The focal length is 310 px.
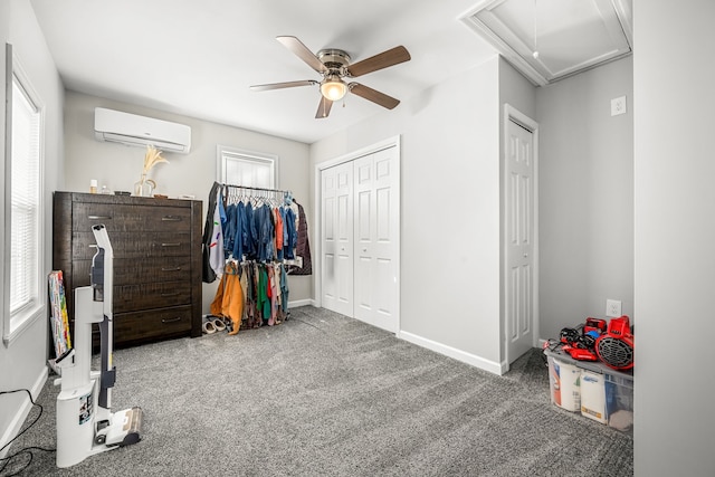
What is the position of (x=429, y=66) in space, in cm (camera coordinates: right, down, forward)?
(60, -144, 261)

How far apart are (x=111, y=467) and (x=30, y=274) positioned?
155 centimetres

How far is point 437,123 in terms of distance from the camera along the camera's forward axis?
2.90 m

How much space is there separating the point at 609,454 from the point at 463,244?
1.57 metres

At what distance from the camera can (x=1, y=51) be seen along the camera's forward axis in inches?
60.3

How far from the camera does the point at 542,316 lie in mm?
2916

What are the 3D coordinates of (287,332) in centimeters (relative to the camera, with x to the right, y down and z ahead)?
(-77, 104, 346)

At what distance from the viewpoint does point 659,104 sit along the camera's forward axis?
117 centimetres

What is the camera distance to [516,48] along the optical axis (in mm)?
2344

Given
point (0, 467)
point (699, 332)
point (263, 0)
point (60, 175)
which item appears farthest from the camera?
point (60, 175)

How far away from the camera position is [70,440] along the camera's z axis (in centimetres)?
145

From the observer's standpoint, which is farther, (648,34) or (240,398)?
(240,398)

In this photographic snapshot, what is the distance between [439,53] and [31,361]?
3544 mm

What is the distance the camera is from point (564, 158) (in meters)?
2.76

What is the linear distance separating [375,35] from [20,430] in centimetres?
322

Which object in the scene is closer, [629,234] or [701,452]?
[701,452]

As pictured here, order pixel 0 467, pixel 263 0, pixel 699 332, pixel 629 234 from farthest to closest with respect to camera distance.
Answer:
pixel 629 234
pixel 263 0
pixel 0 467
pixel 699 332

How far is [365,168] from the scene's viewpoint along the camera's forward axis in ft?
12.5

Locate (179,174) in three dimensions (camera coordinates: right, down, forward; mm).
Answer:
(-2119, -757, 3713)

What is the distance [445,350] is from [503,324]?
59 cm

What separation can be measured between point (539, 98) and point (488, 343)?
2270 millimetres

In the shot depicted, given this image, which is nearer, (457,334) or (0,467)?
(0,467)

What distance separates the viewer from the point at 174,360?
2680 millimetres
